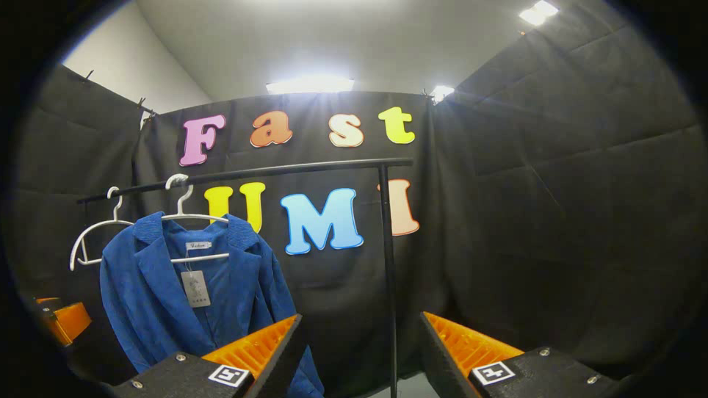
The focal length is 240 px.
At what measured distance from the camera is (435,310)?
1.042 metres

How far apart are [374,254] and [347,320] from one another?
39.3 centimetres

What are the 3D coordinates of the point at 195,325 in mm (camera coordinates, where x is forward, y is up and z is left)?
(291, -251, 289)

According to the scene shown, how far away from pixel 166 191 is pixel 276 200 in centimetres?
72.2

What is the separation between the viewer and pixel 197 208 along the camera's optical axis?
3.653ft

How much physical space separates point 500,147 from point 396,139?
741 mm

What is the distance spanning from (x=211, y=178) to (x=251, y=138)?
3.184ft

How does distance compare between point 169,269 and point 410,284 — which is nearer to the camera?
point 169,269

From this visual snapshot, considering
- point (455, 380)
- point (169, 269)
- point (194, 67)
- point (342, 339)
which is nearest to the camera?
point (455, 380)

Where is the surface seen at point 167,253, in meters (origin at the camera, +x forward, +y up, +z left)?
(0.304, -0.101, 0.327)

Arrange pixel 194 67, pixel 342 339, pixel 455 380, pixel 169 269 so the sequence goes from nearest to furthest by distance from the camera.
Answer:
pixel 455 380
pixel 169 269
pixel 342 339
pixel 194 67

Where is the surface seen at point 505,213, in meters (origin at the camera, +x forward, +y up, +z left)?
(0.674, -0.048, -0.511)

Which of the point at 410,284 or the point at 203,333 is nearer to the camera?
the point at 203,333

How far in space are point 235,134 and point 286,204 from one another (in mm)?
607

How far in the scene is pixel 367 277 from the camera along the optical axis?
1054 mm

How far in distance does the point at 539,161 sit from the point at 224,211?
1404mm

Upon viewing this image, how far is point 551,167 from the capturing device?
465 millimetres

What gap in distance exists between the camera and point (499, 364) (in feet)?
0.191

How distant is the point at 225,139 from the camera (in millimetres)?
1194

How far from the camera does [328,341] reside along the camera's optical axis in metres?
0.944

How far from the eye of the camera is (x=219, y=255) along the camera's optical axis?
1.335 feet

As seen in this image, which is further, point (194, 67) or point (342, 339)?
point (194, 67)

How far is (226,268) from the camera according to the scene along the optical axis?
41.8cm
